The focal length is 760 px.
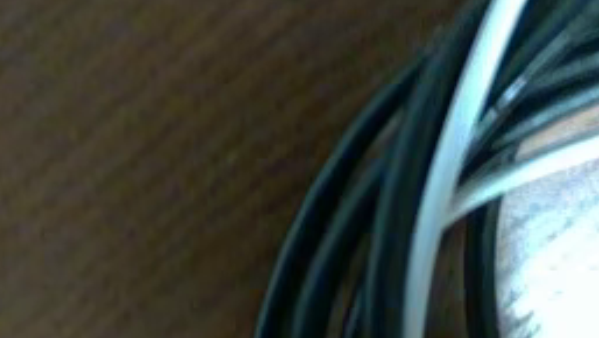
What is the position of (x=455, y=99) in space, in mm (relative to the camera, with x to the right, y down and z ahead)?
(17, -7, 80)

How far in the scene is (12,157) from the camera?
110mm

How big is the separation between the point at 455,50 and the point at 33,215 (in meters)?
0.065

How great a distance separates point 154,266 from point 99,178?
0.015m

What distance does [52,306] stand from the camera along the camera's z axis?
0.372 ft

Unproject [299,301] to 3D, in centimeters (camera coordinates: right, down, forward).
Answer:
(0.0, 1.7, 9.6)

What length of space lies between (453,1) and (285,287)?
4.7 cm

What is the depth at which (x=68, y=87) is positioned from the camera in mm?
109

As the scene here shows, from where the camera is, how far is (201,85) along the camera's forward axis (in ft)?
0.357

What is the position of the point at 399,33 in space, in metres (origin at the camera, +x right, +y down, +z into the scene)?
(0.014, -0.019, 0.108)

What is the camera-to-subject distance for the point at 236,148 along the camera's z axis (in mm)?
110

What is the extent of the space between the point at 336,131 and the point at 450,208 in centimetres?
2.6

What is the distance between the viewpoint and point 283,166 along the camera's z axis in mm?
111

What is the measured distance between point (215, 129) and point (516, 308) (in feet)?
0.174

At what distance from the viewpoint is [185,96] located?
109 mm

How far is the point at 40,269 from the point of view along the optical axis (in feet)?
0.369

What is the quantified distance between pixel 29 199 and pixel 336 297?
47 millimetres

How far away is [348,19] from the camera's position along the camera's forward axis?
108 mm
